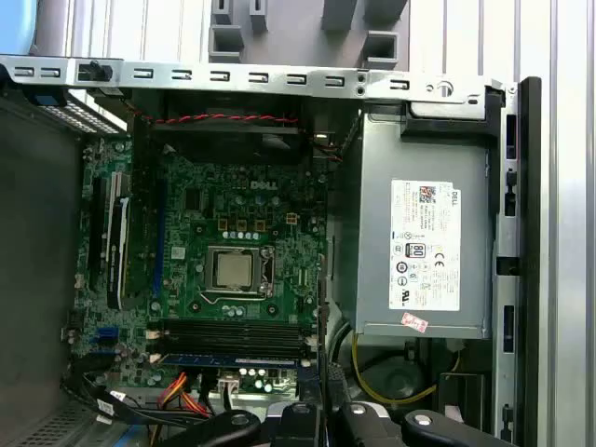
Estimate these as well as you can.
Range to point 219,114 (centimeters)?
Close to 22 centimeters.
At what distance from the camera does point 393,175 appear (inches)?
Approximately 9 inches.
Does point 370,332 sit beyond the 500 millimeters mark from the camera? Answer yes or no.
No.
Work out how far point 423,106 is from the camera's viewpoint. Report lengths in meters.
I'd say 0.21 meters.
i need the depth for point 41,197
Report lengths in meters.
0.31 meters or so.
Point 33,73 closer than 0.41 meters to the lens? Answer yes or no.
Yes.
